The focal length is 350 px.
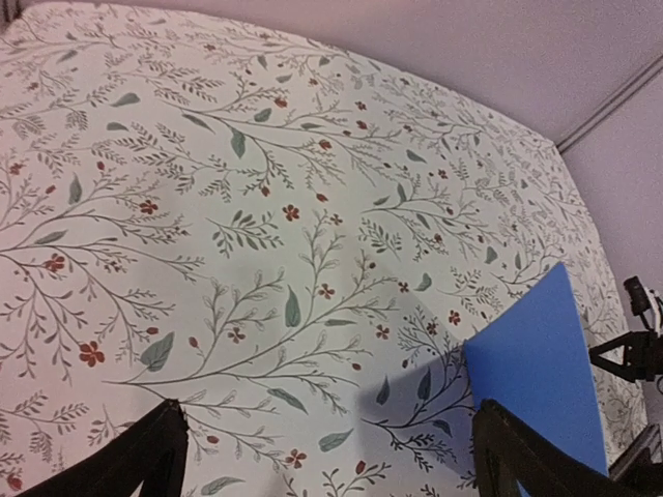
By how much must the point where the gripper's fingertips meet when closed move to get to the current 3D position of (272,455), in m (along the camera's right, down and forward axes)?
(-0.040, 0.099, 0.128)

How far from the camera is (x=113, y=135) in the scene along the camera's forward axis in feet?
0.915

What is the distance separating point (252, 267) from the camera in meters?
0.282

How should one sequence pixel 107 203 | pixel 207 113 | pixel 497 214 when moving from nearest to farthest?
pixel 107 203, pixel 207 113, pixel 497 214

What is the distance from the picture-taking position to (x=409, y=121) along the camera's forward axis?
477 mm

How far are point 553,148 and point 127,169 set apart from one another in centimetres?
88.0

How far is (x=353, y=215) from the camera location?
0.351 meters

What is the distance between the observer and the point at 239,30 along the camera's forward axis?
425mm

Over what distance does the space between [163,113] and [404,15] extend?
390mm

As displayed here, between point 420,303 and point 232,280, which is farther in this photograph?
point 420,303

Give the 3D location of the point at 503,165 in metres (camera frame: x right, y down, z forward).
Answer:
(0.302, -0.134, 0.548)

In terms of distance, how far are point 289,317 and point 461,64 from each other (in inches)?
21.47

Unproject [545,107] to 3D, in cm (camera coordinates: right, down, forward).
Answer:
(49.2, -30.8, 65.7)

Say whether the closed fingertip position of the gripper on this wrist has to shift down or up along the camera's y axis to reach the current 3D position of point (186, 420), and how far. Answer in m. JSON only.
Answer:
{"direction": "down", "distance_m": 0.069}

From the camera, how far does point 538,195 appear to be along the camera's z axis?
563mm

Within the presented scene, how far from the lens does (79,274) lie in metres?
0.218

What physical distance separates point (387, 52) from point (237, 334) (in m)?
0.501

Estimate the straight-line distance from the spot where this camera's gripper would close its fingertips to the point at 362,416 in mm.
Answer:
191

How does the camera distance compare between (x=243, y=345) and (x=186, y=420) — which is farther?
(x=243, y=345)

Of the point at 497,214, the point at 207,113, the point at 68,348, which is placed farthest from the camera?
the point at 497,214

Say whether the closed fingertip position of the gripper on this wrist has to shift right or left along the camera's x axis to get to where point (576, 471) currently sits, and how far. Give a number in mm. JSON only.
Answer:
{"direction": "right", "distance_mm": 52}

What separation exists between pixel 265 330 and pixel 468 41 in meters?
0.563

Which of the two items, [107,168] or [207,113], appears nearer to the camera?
[107,168]

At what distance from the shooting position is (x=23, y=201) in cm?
21.6

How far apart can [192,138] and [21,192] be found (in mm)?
170

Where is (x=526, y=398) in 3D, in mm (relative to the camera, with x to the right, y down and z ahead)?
(149, 116, 219)

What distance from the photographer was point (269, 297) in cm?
27.7
